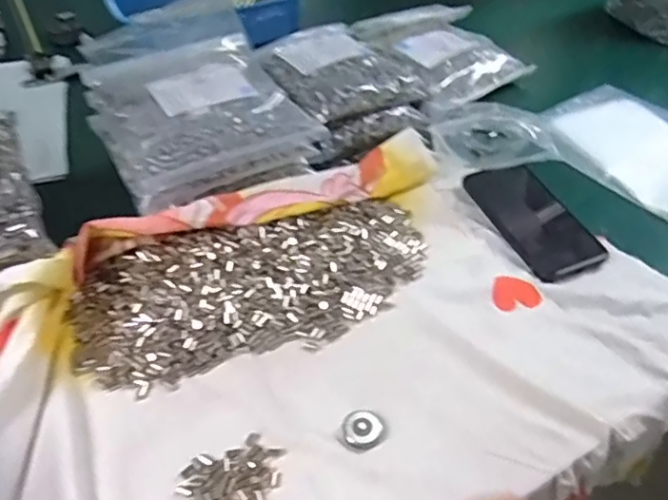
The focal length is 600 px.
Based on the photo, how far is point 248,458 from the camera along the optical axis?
45.6 centimetres

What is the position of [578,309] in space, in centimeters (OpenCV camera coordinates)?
(22.3, 5.4, 55.2)

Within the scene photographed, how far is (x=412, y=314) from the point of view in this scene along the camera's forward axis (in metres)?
0.554

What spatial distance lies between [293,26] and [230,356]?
0.621 metres

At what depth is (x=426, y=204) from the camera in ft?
2.181

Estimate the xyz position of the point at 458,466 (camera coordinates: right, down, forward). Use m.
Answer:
(0.092, 0.161, 0.450)

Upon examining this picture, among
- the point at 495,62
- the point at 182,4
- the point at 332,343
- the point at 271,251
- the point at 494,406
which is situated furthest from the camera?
the point at 495,62

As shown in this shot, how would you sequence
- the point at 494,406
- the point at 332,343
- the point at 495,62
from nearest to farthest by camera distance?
1. the point at 494,406
2. the point at 332,343
3. the point at 495,62

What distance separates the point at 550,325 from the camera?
0.541 m

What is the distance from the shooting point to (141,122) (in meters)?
0.598

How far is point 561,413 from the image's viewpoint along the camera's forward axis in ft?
1.553

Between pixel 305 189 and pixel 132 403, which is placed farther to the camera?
pixel 305 189

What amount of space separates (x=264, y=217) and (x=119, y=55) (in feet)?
0.871

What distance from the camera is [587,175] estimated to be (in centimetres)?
69.4

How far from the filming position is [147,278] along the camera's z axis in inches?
22.24

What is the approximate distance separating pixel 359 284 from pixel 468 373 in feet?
0.442

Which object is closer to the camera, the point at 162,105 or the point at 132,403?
the point at 132,403

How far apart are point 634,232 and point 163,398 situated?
489 millimetres

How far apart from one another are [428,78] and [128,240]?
43.9 centimetres

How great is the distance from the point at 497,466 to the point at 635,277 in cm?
25.4

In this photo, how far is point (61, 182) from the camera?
0.709 m

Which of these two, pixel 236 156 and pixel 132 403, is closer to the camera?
pixel 132 403

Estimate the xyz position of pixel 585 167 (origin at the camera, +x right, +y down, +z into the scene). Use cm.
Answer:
(29.3, -9.6, 70.4)
